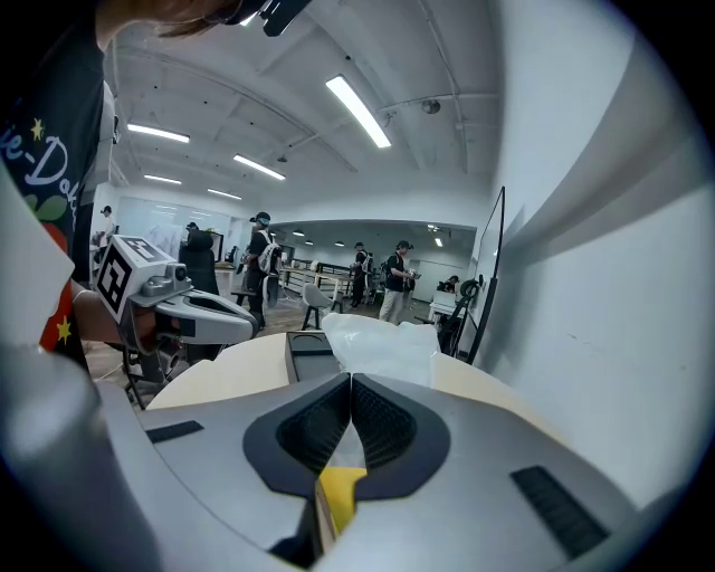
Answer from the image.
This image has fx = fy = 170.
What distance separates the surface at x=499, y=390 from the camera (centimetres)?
43.1cm
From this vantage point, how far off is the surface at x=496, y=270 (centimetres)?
79.5cm
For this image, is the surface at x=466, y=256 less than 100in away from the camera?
nope
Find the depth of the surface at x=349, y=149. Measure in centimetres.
281.1cm
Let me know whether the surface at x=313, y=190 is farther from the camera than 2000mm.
yep
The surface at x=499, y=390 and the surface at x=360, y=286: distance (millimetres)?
3757mm
